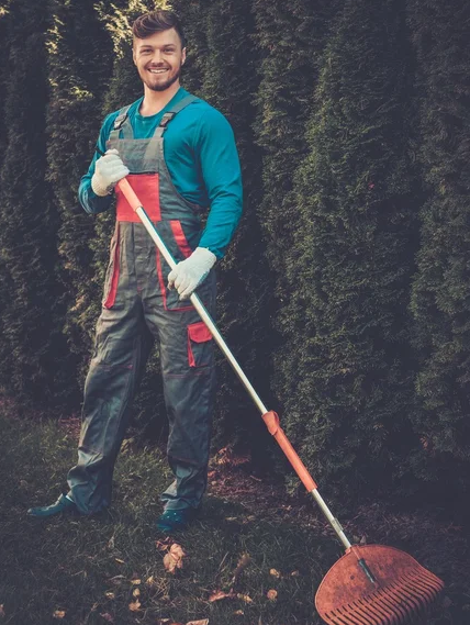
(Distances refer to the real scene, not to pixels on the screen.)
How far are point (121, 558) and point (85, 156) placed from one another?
2.66 meters

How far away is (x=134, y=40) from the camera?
370 centimetres

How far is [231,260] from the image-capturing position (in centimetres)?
441

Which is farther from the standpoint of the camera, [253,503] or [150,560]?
[253,503]

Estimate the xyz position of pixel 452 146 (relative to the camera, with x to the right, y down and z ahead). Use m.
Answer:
(0.93, -0.71, 3.57)

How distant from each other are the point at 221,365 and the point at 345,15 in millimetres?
1882

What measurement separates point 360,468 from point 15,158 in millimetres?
3213

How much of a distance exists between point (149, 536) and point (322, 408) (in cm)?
101

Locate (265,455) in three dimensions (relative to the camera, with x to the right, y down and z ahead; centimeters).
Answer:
(17, 79, 462)

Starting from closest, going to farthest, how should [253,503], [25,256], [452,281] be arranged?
[452,281] → [253,503] → [25,256]

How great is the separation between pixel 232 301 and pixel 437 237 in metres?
1.26

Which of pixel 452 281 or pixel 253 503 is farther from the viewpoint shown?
pixel 253 503

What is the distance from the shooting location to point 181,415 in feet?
12.4

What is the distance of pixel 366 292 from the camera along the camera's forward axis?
3916 millimetres

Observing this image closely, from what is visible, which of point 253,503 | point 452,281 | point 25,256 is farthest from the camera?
point 25,256

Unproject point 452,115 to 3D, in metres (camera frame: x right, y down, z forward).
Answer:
(0.92, -0.83, 3.55)

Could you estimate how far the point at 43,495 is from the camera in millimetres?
4281

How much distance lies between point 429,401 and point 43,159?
3.26m

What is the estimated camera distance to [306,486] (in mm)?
3326

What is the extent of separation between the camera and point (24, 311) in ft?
18.7

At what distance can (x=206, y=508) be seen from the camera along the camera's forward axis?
13.7ft

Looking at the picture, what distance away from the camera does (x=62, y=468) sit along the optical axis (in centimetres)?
459
